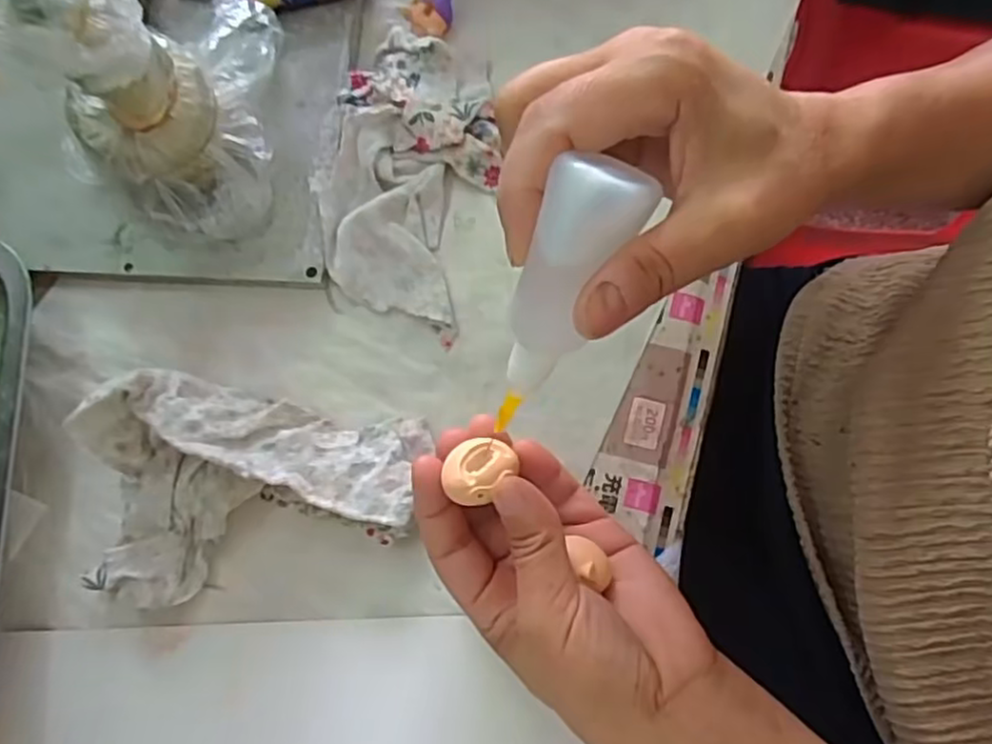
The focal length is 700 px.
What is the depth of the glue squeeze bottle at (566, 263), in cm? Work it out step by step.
Edges: (640, 170), (495, 431)
Real size ≈ 9.9 cm
Size in pixels = √((640 - 495)² + (431 - 170)²) = 299 px
Distance from the camera = focal length · real size / size in pixels = 700 · 9.9 / 299 = 23.2 cm
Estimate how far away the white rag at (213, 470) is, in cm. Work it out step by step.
Edges: (72, 433), (429, 433)
Real size ≈ 16.6 cm
Size in pixels = 429 - 72 = 357 px
Distance from the camera = focal length · real size / size in pixels = 700 · 16.6 / 357 = 32.5 cm
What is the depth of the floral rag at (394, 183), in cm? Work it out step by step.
Edges: (444, 41), (372, 312)
Real size ≈ 14.2 cm
Size in pixels = √((444 - 372)² + (312 - 41)²) = 280 px
Distance from the camera = focal length · real size / size in pixels = 700 · 14.2 / 280 = 35.5 cm
